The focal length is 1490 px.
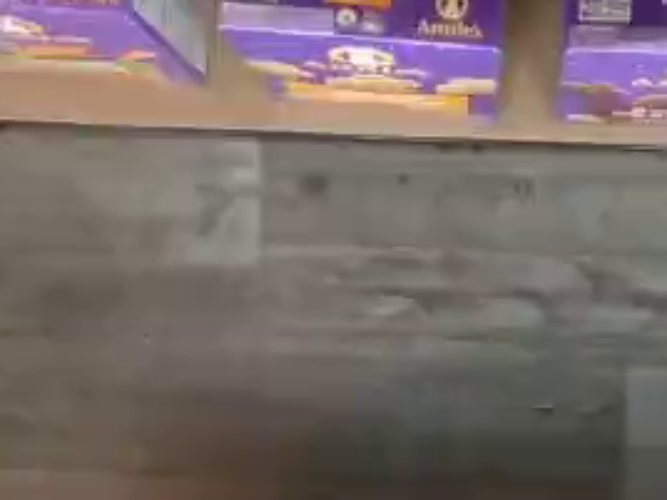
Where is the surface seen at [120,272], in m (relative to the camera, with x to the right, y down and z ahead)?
(-0.141, 0.015, 1.013)

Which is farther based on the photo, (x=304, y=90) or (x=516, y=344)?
(x=516, y=344)

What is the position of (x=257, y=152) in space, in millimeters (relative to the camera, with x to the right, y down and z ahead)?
(-50, -64, 1010)

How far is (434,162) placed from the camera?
3.271 ft

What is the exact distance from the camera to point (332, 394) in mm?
992

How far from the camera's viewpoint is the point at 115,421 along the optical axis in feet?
3.30

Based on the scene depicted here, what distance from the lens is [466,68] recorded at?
2.540 feet

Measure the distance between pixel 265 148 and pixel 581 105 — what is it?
0.24 meters

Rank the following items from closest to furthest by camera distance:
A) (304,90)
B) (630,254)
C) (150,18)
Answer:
(150,18) < (304,90) < (630,254)

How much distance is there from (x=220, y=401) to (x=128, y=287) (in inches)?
3.84

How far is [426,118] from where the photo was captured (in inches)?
35.85

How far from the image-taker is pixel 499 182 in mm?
992

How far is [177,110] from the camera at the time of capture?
946mm

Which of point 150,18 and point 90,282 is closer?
point 150,18

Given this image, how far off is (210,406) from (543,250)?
0.803 ft

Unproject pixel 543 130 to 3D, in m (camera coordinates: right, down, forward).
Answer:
(0.129, -0.073, 0.921)

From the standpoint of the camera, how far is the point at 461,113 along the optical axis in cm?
90.1

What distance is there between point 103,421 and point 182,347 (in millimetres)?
73

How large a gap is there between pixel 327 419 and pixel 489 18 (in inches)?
13.89

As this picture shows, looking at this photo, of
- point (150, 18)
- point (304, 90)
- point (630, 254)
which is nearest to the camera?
point (150, 18)

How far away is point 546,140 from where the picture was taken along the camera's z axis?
0.93 meters

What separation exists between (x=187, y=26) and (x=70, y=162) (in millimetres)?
186

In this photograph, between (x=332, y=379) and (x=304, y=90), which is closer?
(x=304, y=90)
